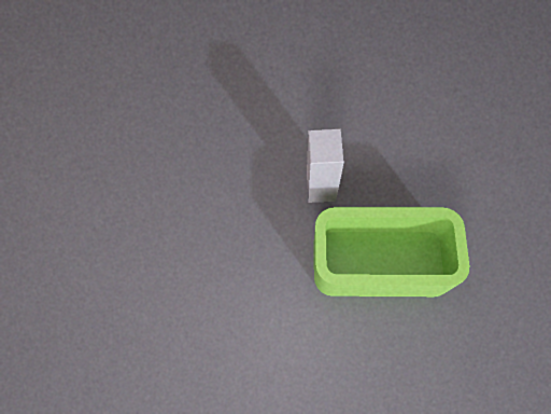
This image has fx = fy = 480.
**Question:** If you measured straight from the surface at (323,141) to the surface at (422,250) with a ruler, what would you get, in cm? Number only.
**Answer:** 13.8

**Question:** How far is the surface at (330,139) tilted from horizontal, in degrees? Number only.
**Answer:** 0

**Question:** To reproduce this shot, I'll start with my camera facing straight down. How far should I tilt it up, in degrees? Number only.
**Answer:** 21

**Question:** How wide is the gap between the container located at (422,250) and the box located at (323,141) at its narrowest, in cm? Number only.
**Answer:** 2.5

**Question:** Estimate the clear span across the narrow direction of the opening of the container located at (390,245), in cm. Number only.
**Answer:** 4.8

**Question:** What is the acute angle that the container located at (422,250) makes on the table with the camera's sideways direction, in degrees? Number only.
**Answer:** 1

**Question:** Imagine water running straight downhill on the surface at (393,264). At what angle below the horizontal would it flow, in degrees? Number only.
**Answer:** 0

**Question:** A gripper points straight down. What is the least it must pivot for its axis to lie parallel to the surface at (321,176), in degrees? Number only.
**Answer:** 0

